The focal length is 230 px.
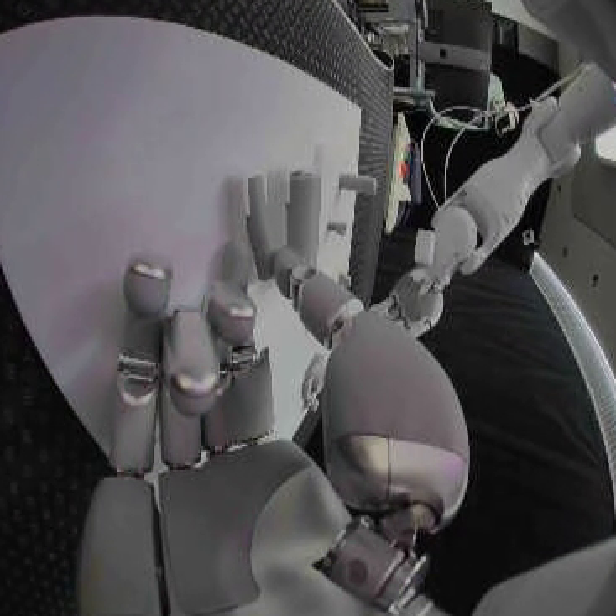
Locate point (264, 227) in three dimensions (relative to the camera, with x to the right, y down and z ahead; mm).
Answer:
(-26, -40, 132)

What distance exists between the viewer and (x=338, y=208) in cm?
27.2

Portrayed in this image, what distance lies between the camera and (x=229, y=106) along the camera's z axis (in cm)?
10.1

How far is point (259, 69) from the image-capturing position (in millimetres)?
111

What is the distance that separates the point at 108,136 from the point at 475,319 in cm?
190.3

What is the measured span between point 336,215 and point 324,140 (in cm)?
7.9

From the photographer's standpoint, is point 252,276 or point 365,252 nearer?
point 252,276

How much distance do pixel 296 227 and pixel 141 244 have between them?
102 mm

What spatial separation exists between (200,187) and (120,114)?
0.050 metres

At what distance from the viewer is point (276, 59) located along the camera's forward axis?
12.1cm

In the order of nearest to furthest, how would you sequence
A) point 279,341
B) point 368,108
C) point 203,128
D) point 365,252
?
point 203,128 → point 279,341 → point 368,108 → point 365,252

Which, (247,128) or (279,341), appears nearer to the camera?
(247,128)

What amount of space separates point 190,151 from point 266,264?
0.069m

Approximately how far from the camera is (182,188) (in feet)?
0.300

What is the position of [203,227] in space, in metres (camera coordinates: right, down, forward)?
(-0.055, -0.035, 0.109)

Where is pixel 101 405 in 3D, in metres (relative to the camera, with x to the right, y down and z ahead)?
(-0.096, 0.038, 0.073)

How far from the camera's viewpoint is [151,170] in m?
0.075

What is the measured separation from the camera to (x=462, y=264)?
0.377 meters

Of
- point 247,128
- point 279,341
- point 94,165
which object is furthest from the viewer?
point 279,341

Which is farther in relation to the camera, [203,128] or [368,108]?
[368,108]

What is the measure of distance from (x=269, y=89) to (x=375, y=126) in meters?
0.345

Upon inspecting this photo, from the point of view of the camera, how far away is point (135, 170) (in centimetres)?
6.8

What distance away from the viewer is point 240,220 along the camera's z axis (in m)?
0.132
